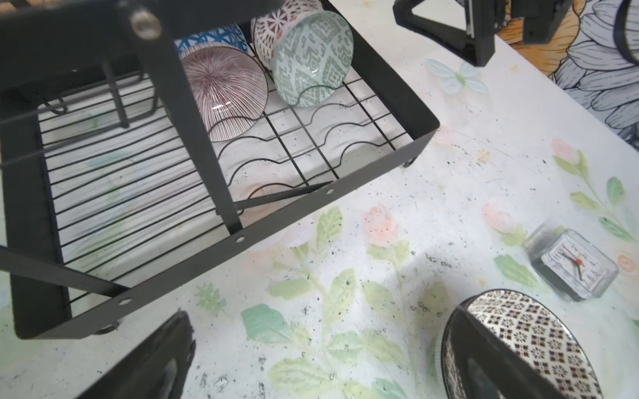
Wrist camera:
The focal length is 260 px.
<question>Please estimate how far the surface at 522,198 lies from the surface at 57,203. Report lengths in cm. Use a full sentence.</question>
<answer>Going straight from the surface at 522,198 to the surface at 57,203 covers 55.8 cm.</answer>
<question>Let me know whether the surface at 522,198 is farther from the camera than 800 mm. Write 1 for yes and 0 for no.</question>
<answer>0</answer>
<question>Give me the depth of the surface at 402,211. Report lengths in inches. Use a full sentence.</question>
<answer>The camera is separated from the surface at 402,211 by 13.2 in.</answer>
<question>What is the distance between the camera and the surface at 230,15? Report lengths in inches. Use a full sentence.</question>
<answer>Measured from the camera, the surface at 230,15 is 3.7 in away.</answer>
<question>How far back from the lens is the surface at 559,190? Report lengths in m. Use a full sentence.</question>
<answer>The surface at 559,190 is at a depth of 0.374 m.</answer>
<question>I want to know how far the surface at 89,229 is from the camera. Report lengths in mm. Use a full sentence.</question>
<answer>The z-distance from the camera to the surface at 89,229 is 276 mm.</answer>
